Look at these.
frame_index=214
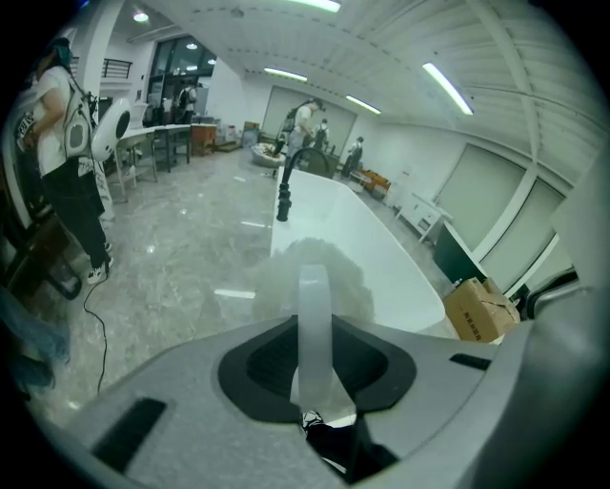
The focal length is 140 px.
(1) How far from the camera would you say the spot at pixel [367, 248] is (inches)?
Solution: 38.5 in.
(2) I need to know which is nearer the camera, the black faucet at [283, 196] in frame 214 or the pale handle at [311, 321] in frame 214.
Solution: The pale handle.
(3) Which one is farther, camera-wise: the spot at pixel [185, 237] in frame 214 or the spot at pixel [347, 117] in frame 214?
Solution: The spot at pixel [347, 117] in frame 214.
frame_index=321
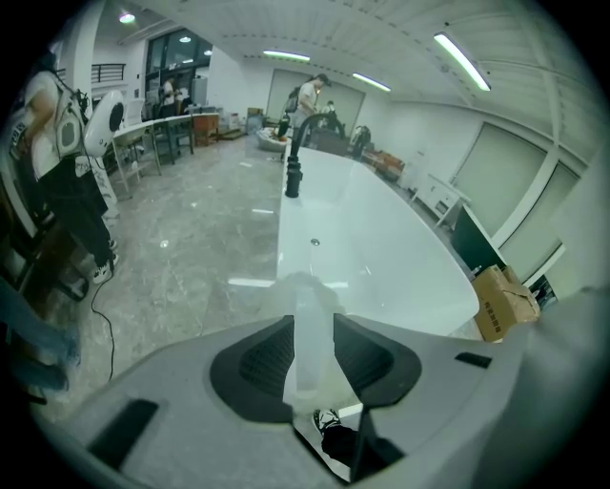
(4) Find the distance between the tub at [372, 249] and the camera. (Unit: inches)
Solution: 36.1 in.
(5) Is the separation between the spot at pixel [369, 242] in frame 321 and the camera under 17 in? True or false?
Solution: False.
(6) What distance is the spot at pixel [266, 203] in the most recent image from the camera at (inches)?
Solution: 55.0 in.
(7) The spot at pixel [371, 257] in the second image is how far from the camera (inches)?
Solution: 35.8 in.
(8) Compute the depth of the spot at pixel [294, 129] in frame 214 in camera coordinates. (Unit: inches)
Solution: 73.8 in.
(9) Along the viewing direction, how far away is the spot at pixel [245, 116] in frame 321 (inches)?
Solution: 146.7 in.
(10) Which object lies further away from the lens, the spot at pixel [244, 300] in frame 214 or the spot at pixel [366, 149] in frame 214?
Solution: The spot at pixel [366, 149] in frame 214.
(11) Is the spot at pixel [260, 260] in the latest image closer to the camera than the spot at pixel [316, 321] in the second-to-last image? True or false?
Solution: False.
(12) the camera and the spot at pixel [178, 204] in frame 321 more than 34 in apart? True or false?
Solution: True.
